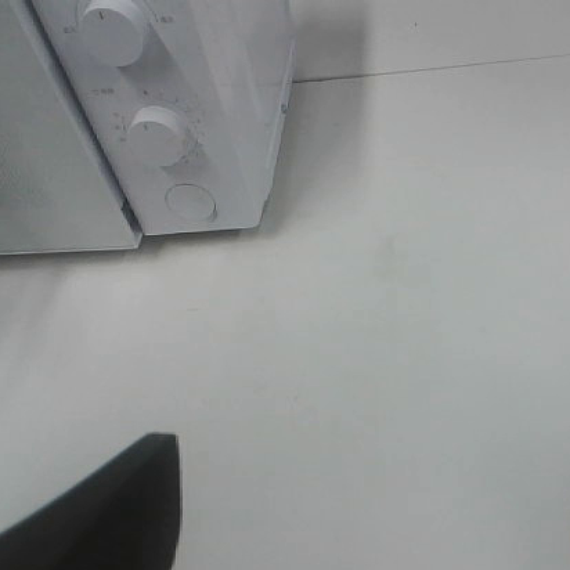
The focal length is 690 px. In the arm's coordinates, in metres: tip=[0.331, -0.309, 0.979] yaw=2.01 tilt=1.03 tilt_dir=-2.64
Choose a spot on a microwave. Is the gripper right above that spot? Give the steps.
Microwave: at (107, 123)
Where the gripper would land: below the picture
Error right in the picture: about -0.197 m
Error up in the picture: about 0.337 m
Picture right, in the arm's axes = (cos(yaw), sin(yaw)) = (cos(2.01), sin(2.01)) = (-0.425, 0.905)
Picture up, in the arm's axes = (-sin(yaw), cos(yaw)) = (-0.905, -0.425)
Move = error right * picture right + error up * picture up = -0.197 * (-0.425, 0.905) + 0.337 * (-0.905, -0.425) = (-0.221, -0.322) m
New position = tip + move = (0.331, -0.309) + (-0.221, -0.322) = (0.110, -0.631) m
Length of the move = sqrt((-0.221)^2 + (-0.322)^2) = 0.391 m
Lined up (within 0.02 m)? 0.391 >= 0.02, so no
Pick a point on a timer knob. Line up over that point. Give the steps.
Timer knob: at (114, 26)
Where the gripper would land: below the picture
Error right in the picture: about -0.163 m
Error up in the picture: about 0.331 m
Picture right, in the arm's axes = (cos(yaw), sin(yaw)) = (cos(2.01), sin(2.01)) = (-0.425, 0.905)
Picture up, in the arm's axes = (-sin(yaw), cos(yaw)) = (-0.905, -0.425)
Move = error right * picture right + error up * picture up = -0.163 * (-0.425, 0.905) + 0.331 * (-0.905, -0.425) = (-0.230, -0.288) m
New position = tip + move = (0.331, -0.309) + (-0.230, -0.288) = (0.101, -0.597) m
Length of the move = sqrt((-0.230)^2 + (-0.288)^2) = 0.369 m
Lined up to begin with (within 0.02 m)? 0.369 >= 0.02, so no
